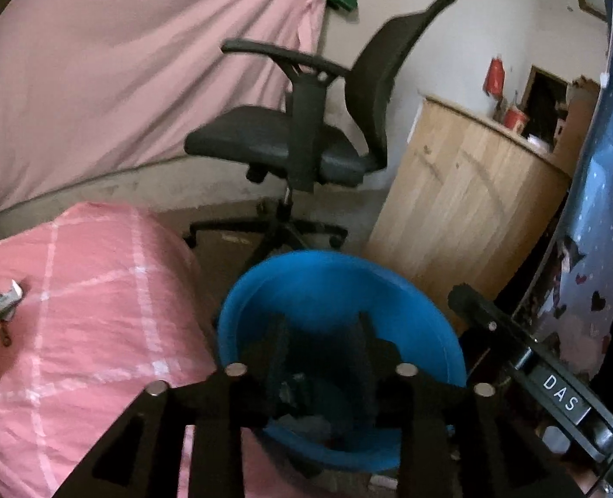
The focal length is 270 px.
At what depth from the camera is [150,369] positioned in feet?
0.44

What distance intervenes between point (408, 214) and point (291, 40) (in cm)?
82.2

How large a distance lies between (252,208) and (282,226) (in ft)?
1.53

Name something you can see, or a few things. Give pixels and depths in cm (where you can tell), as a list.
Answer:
- pink table [79,328]
- blue plastic bin [343,280]: 35.0 cm
- black office chair [300,150]: 45.5 cm
- pink sheet [122,67]
- wooden cabinet [460,202]: 51.2 cm

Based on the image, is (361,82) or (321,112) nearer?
(321,112)

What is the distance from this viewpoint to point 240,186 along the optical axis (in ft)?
3.97

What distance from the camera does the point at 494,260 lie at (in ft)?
1.54

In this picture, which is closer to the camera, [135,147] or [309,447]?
[309,447]

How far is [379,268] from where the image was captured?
1.152ft

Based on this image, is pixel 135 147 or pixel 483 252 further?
pixel 135 147

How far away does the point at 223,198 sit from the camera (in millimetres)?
1205

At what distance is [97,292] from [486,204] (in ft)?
2.10

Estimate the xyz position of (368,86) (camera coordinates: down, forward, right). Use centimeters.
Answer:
(-34.7, 48.0, 12.9)

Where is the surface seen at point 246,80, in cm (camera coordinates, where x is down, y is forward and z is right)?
(-63.9, 84.4, -23.6)

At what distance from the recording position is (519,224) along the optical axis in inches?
16.16

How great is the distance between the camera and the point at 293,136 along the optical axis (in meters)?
0.44

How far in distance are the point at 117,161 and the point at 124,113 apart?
18.4 centimetres

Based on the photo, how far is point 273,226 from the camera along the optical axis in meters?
0.83
